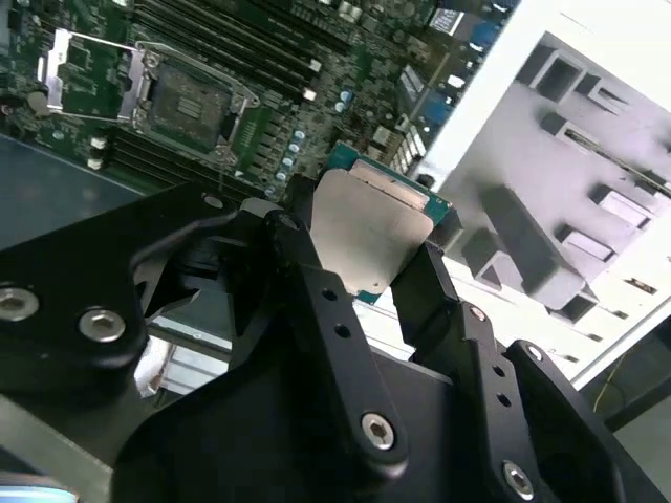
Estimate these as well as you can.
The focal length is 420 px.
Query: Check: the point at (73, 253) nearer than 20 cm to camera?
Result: Yes.
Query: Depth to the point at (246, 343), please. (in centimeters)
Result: 10.0 cm.
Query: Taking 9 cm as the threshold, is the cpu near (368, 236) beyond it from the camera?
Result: Yes.
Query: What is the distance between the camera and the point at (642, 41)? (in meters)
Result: Estimated at 0.318 m.
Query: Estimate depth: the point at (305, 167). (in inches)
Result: Roughly 14.6 in from the viewpoint.
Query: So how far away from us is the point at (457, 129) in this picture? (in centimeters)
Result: Approximately 19.7 cm.
